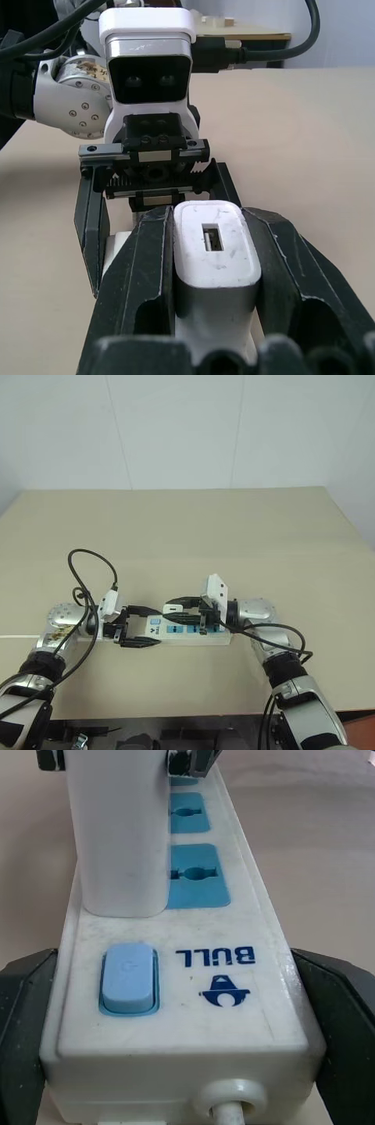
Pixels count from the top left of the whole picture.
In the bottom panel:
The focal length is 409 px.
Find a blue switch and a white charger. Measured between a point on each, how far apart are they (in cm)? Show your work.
Blue switch: pixel (129, 979), depth ≈ 8.9 cm
White charger: pixel (116, 809), depth ≈ 8.6 cm
Gap across the image ≈ 3.6 cm
Depth gap = 8.9 − 8.6 = 0.3 cm
Distance = √(gap across the image² + depth gap²) = √(3.6² + 0.3²) = 3.6 cm
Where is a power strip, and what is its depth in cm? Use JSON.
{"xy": [214, 995], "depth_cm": 8.8}
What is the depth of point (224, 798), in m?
0.16
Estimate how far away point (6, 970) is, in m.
0.09
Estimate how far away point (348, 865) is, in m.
0.18
